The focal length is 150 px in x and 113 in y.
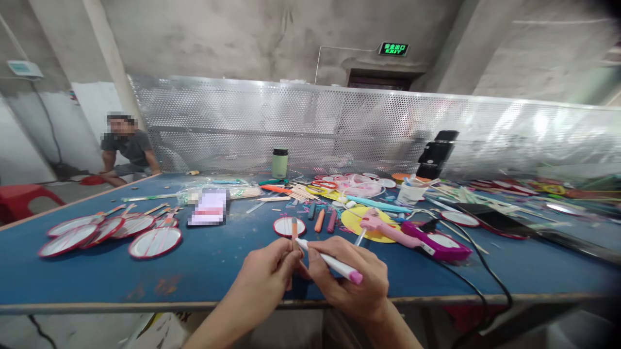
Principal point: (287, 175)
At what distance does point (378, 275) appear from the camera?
14.8 centimetres

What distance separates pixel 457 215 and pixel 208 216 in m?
0.675

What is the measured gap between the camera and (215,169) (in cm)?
81.2

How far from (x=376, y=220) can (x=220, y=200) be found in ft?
1.310

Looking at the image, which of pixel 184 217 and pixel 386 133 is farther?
pixel 386 133

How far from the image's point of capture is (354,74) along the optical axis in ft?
6.536

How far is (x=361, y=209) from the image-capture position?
437mm

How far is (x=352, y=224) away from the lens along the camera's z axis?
14.50 inches

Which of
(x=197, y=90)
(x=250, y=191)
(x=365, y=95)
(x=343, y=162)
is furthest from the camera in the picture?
(x=343, y=162)

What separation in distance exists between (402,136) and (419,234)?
27.34 inches

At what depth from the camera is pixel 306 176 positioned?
2.536 feet

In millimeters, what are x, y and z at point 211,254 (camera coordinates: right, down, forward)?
(-135, 186, 268)

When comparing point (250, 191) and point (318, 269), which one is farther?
point (250, 191)

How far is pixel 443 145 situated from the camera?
2.164 ft

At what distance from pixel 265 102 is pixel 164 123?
0.426 meters

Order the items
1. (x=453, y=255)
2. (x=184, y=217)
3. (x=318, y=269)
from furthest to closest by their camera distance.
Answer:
(x=184, y=217), (x=453, y=255), (x=318, y=269)

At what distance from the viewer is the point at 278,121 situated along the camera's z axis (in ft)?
2.249

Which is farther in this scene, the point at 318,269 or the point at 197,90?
the point at 197,90

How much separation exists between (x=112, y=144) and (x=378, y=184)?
2.590 meters

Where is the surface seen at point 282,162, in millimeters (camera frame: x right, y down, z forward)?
(-20, -76, 679)

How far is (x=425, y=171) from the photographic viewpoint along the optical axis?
28.47 inches

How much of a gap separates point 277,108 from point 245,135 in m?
0.206

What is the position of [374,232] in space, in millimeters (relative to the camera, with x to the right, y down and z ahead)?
(191, 166, 329)
